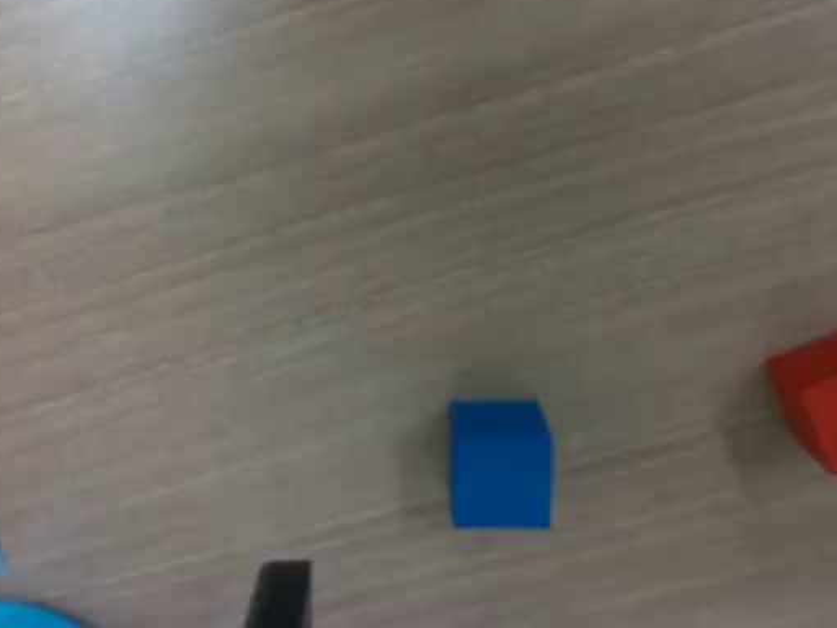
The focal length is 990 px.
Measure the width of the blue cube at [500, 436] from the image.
25mm.
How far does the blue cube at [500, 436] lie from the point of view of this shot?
254mm.
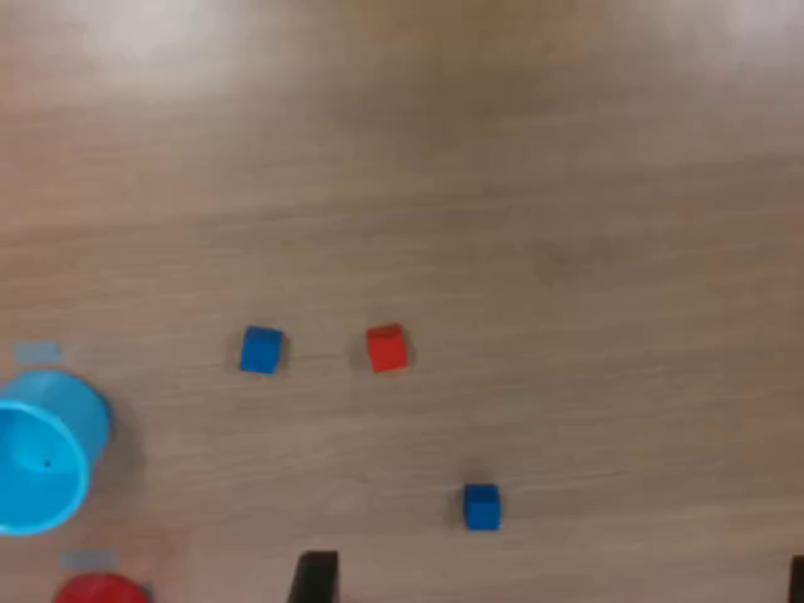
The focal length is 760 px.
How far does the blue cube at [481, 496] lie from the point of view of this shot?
595mm.
